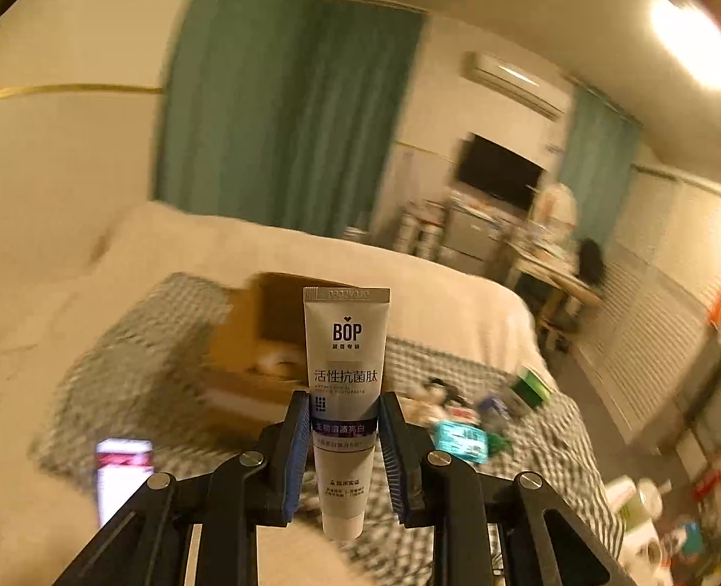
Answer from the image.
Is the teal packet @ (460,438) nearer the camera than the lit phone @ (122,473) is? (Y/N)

N.

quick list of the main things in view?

A toothpaste tube in a black gripper, an open box, a lit phone, a checked cloth, some small packets, green curtains, an air conditioner, a dark screen and a fan.

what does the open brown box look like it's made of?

It looks like cardboard.

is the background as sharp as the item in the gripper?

No, the gripped item is fairly sharp while the room behind it is blurry.

